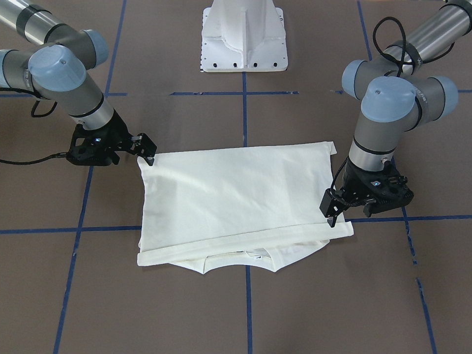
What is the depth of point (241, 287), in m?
0.773
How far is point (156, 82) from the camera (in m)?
1.005
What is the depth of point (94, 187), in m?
0.854
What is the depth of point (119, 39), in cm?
106.7
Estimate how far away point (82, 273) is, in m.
0.771
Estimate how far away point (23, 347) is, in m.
0.703
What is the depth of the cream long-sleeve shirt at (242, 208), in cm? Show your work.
Endpoints: (239, 147), (246, 268)
Actual span ≈ 31.1 cm
Apparent span = √((246 - 239)² + (268 - 147)²) = 121 px
Focal length ≈ 340 px
Distance from the camera = focal length · actual span / apparent span = 340 · 31.1 / 121 = 87.4 cm
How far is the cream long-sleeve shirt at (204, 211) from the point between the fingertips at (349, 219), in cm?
34.4
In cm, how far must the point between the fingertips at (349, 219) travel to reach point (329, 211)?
9.0
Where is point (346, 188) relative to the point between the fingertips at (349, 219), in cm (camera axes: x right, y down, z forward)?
-2.7, -7.1, -9.2
